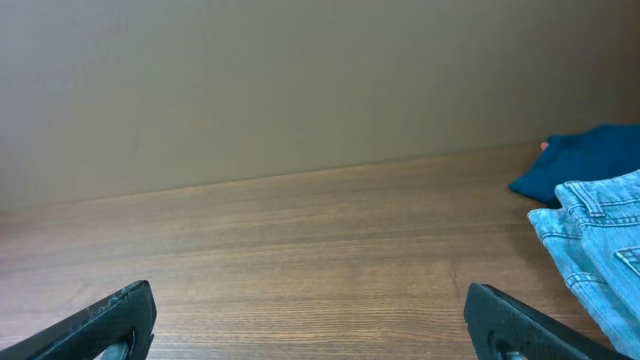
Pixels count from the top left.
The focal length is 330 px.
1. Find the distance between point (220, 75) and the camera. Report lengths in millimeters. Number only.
563
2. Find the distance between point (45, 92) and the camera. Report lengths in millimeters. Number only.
616
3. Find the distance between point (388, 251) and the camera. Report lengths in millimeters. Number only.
391
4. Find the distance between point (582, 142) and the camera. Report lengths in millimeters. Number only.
461
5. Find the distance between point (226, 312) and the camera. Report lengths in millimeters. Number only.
351
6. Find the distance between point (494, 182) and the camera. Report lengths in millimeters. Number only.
483
